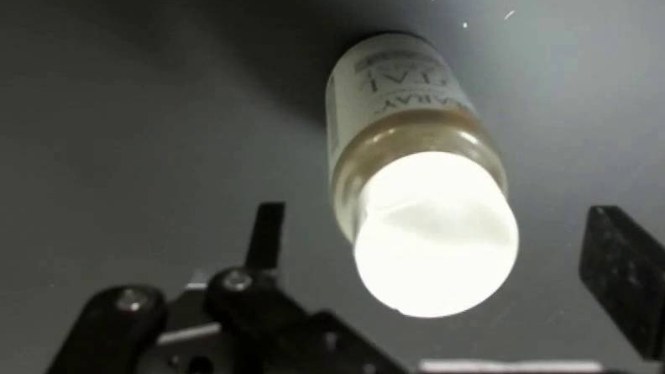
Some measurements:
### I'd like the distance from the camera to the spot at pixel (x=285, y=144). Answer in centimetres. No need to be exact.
Maybe 26 centimeters.

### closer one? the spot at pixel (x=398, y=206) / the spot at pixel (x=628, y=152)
I'd say the spot at pixel (x=398, y=206).

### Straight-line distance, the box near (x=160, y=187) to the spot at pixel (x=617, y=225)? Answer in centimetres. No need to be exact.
I don't see any box in this image.

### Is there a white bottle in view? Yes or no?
Yes

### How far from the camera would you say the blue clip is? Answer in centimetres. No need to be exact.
I can't tell, because I don't see any blue clip.

